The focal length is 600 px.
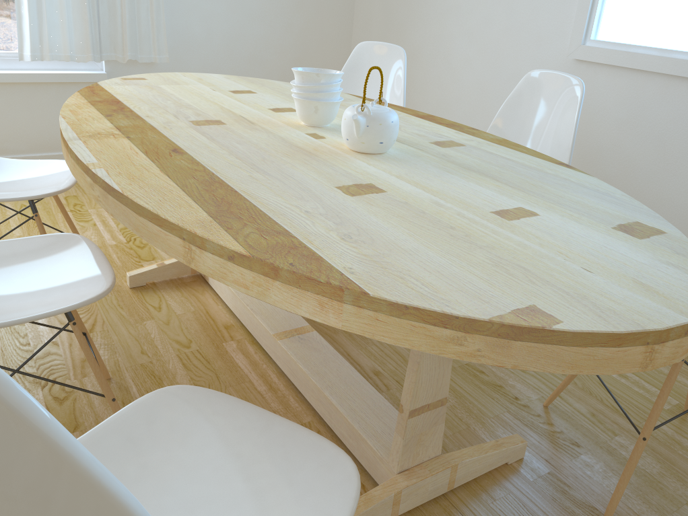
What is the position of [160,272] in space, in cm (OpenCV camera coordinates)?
(-70, 6, 228)

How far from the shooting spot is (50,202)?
9.68ft

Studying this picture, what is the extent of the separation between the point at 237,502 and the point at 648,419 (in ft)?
3.36

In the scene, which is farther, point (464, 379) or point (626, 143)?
point (626, 143)

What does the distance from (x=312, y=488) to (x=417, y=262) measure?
1.16 ft

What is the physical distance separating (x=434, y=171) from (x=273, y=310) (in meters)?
0.84

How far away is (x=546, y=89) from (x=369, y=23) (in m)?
2.21

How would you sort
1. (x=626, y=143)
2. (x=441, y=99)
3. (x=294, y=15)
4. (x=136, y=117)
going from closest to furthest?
(x=136, y=117) < (x=626, y=143) < (x=441, y=99) < (x=294, y=15)

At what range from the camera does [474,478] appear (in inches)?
59.9

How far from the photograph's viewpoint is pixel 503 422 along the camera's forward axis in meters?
1.73

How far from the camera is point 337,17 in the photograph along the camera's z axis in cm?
407

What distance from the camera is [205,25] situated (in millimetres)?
3610

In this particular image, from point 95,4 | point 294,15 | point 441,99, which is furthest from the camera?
point 294,15

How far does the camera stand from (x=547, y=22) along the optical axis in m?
2.82

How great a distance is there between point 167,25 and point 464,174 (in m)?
2.77

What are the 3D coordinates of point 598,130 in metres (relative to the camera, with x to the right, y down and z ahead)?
(1.17, -0.58, 2.70)

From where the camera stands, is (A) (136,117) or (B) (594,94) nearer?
(A) (136,117)

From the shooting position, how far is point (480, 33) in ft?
10.4

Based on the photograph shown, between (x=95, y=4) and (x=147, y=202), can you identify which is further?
(x=95, y=4)

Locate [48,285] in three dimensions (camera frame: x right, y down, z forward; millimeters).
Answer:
(-645, 60, 1305)

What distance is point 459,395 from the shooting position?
1.82 m

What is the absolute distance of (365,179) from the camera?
1279 millimetres

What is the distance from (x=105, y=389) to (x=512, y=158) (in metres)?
1.15
